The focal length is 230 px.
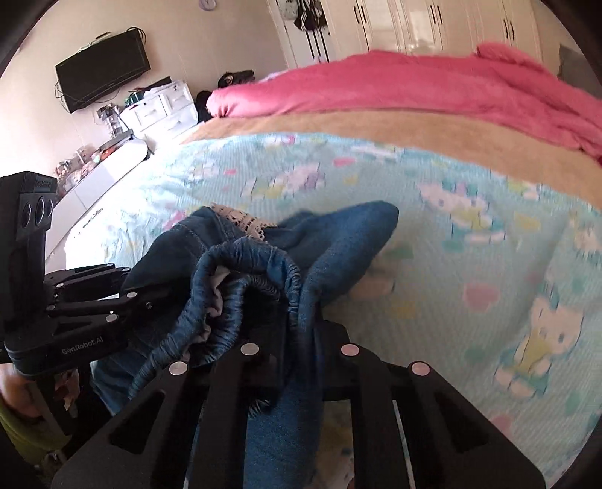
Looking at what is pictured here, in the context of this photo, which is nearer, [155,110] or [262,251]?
[262,251]

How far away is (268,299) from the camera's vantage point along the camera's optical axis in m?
0.12

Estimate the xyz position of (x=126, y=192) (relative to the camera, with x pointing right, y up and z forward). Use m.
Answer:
(-0.531, 0.169, 0.554)

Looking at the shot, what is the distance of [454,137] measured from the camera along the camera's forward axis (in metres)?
0.34

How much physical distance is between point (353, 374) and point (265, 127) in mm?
661

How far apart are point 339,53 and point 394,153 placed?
2.59 meters

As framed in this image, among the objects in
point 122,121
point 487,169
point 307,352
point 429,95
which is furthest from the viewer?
point 122,121

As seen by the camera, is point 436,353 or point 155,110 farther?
point 155,110

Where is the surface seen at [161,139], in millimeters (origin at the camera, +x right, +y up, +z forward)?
(-1018, 798, 1349)

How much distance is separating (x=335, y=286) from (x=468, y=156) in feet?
1.16

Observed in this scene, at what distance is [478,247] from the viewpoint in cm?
17.6

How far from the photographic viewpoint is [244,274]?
0.12 metres

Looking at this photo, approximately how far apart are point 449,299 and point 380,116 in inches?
19.28

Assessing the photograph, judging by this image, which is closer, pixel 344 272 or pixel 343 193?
pixel 344 272

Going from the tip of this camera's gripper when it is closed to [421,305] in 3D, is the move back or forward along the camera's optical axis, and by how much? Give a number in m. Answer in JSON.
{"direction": "forward", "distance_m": 0.027}

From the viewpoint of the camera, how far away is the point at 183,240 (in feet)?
0.53

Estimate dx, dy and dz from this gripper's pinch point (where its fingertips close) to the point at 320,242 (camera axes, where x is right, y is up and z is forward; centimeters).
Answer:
(1.3, 4.0, 2.2)

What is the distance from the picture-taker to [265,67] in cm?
239.4

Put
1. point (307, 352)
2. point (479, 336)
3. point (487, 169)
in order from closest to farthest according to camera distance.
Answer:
point (307, 352), point (479, 336), point (487, 169)

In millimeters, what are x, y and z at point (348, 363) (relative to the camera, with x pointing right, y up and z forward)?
(17, -39, 70)

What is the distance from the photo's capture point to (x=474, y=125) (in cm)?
37.9

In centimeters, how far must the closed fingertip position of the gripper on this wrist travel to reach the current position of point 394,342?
7.3

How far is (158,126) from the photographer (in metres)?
1.30

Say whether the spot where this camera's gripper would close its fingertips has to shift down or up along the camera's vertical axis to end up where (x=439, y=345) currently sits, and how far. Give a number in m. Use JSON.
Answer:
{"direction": "down", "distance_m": 0.033}

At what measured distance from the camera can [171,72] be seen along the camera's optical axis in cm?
141.6

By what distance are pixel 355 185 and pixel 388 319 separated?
0.600 feet

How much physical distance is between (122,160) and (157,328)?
160.8 cm
